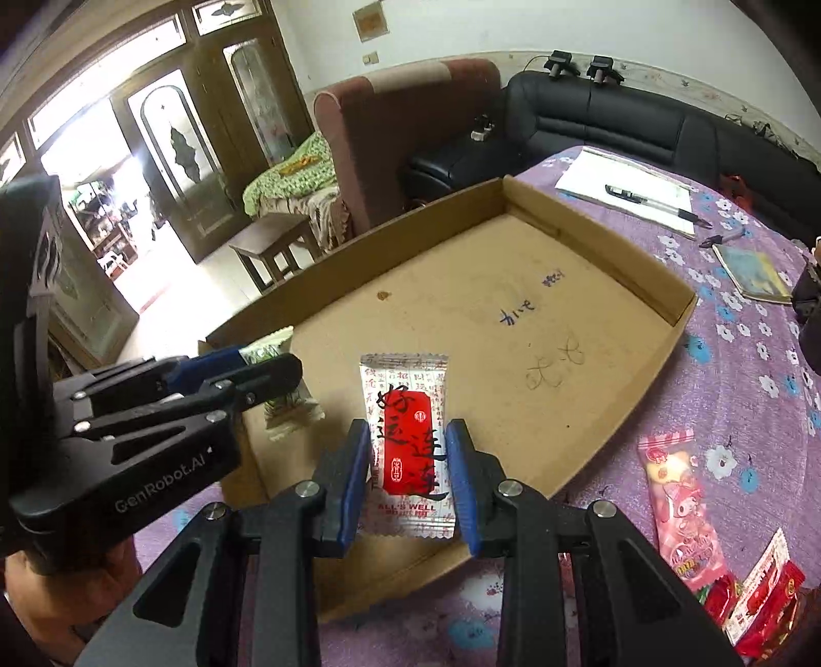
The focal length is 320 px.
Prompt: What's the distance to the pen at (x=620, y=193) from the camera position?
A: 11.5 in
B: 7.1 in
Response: A

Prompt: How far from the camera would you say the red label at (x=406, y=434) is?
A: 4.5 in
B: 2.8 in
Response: A

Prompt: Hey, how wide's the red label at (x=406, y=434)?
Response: 0.8 in

